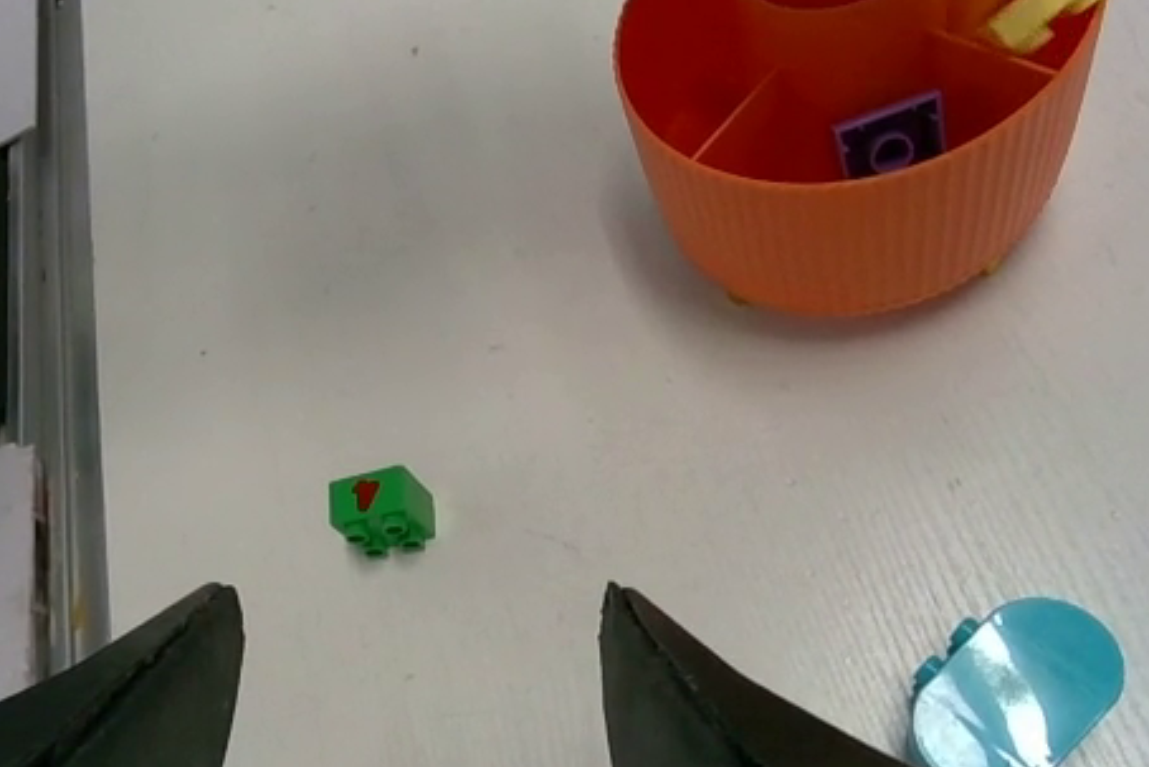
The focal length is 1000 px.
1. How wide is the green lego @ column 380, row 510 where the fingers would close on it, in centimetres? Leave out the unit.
4.3
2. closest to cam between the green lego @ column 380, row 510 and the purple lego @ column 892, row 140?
purple lego
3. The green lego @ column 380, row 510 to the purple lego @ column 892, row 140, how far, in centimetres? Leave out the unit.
21.4
